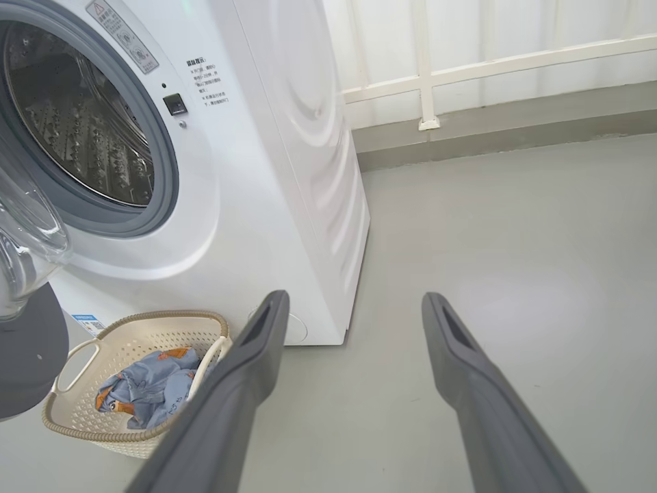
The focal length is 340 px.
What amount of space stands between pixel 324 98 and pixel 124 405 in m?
0.60

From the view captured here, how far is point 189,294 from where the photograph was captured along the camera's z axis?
1.952 feet

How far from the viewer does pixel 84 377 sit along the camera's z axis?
1.947ft

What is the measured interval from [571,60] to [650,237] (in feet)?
2.12

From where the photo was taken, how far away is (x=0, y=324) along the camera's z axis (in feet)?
1.22

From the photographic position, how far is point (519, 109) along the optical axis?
110.8 centimetres

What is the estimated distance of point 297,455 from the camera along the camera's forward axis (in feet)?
1.62

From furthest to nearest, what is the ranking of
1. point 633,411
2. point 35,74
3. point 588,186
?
point 588,186
point 35,74
point 633,411

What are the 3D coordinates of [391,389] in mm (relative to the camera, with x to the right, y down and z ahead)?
(101, 227, 531)

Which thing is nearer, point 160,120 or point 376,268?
point 160,120

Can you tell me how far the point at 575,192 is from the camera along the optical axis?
78.6cm

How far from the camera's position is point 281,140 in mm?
431

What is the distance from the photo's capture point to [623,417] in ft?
1.32

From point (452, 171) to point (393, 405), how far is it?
29.96 inches

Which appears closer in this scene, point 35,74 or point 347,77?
point 35,74

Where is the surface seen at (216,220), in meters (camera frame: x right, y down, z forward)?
(-0.152, -0.036, 0.474)

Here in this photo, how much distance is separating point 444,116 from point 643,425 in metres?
1.11

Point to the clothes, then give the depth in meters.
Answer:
(146, 386), 0.572 meters

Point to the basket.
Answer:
[72,357]
